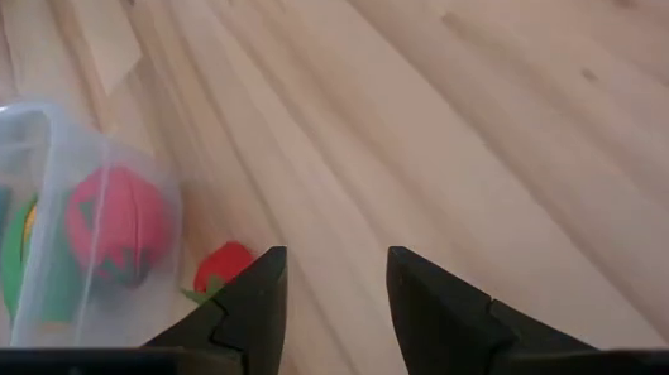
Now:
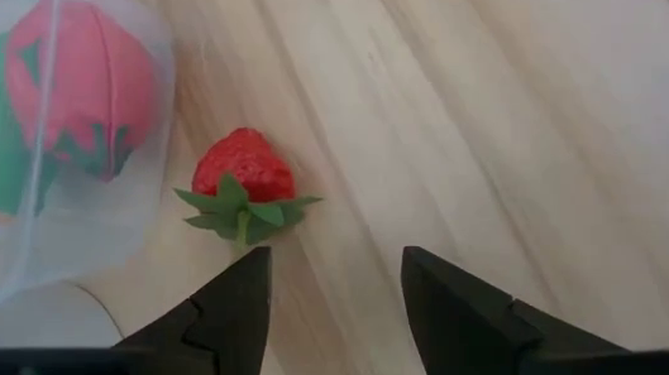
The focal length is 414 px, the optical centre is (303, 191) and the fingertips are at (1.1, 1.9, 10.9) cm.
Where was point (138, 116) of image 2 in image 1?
[155, 241]
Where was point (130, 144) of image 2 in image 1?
[150, 261]
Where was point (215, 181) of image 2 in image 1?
[208, 281]
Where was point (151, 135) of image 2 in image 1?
[165, 254]
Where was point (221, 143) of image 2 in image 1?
[215, 253]
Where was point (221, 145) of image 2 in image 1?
[215, 255]
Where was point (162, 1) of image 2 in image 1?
[173, 156]
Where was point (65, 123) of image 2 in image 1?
[106, 250]
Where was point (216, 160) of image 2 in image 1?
[211, 266]
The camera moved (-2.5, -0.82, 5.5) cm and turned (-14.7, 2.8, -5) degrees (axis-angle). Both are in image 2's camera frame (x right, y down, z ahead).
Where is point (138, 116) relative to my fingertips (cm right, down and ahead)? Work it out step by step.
Match in image 1: (155, 241)
Lens distortion: small
Without the rotation = (155, 241) rotated by (14.7, -2.8, 5) degrees = (131, 120)
Shift in x = 131 - 138 = -7 px, too small to triangulate
Depth ≈ 14.4 cm
Right of the camera = (x - centre x) × depth / focal length = (138 - 303) × 14.4 / 414 = -5.7 cm
Down from the camera = (y - centre y) × depth / focal length = (116 - 191) × 14.4 / 414 = -2.6 cm
From the fingertips = (right, down, depth) - fingertips = (-5.7, -2.6, 14.4) - (1.1, 1.9, 10.9) = (-6.8, -4.5, 3.5) cm
Between the fingers? no
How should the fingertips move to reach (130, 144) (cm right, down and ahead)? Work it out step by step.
Match in image 1: (150, 261)
Lens distortion: small
Without the rotation = (150, 261) rotated by (14.7, -2.8, 5) degrees = (127, 140)
Shift in y = 140 - 144 = -4 px, too small to triangulate
Depth ≈ 14.6 cm
Right of the camera = (x - centre x) × depth / focal length = (130 - 303) × 14.6 / 414 = -6.1 cm
Down from the camera = (y - centre y) × depth / focal length = (144 - 191) × 14.6 / 414 = -1.7 cm
From the fingertips = (right, down, depth) - fingertips = (-6.1, -1.7, 14.6) - (1.1, 1.9, 10.9) = (-7.2, -3.6, 3.7) cm
Between the fingers? no
